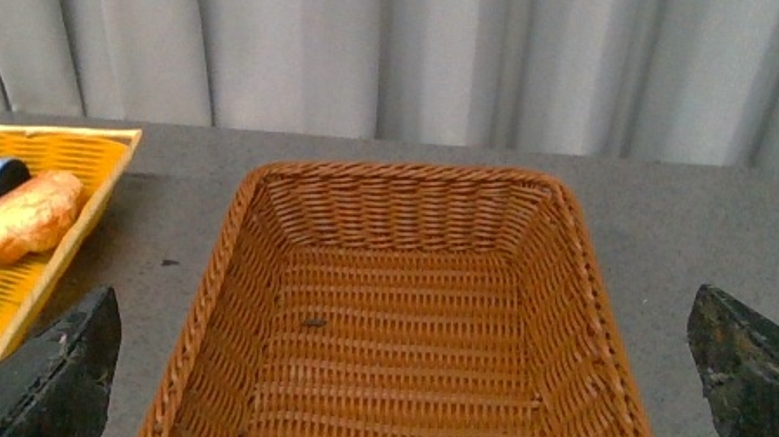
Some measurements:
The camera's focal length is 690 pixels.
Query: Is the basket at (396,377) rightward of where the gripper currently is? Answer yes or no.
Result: yes
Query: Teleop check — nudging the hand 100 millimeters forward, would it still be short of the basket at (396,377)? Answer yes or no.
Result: yes
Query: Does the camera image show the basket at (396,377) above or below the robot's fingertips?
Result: below
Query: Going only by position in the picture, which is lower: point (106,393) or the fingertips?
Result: point (106,393)
